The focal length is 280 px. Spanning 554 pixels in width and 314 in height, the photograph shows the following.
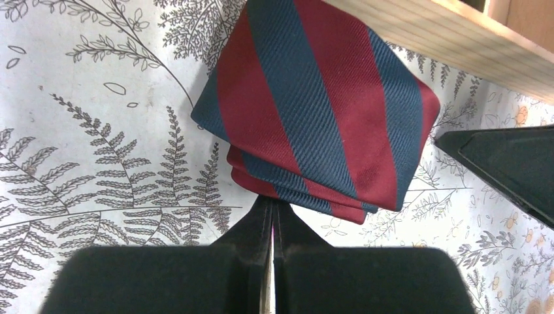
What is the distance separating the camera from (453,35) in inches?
6.29

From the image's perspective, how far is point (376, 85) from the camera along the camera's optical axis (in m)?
0.105

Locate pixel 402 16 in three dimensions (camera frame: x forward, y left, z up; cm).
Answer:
(14.6, -6.5, 7.5)

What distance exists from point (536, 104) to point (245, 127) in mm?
320

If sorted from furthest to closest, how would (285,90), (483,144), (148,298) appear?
(483,144), (285,90), (148,298)

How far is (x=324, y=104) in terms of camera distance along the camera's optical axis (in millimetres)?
103

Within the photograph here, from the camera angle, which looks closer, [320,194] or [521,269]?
[320,194]

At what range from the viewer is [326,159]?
10.6cm

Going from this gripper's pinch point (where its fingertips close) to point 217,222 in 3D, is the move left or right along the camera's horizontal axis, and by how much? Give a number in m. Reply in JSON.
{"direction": "left", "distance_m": 0.030}

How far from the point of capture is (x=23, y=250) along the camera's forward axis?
0.371ft

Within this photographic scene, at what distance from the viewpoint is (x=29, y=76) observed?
107 millimetres

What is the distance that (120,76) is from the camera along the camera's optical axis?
0.395 ft

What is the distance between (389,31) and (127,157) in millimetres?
160

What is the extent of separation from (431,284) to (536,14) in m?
0.287

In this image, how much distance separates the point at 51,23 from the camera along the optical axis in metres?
0.108

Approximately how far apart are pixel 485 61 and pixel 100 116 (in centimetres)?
23.8

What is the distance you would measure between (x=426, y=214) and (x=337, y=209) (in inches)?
5.62

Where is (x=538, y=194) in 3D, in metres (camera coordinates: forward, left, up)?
(0.123, -0.116, -0.015)

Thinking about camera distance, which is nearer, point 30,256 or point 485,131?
point 30,256

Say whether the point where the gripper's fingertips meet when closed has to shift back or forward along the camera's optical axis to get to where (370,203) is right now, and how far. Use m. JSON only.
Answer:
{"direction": "back", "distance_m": 0.036}

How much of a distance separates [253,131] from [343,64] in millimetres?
42

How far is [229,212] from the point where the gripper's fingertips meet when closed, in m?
0.025

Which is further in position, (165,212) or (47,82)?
(165,212)

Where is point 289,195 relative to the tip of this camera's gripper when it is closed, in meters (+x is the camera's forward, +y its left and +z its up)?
(-0.036, -0.006, 0.005)

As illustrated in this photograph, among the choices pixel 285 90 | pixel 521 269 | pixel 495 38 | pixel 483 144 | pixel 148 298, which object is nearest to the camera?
pixel 148 298

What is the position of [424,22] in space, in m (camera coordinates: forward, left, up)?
(0.150, -0.078, 0.074)

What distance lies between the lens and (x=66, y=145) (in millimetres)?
115
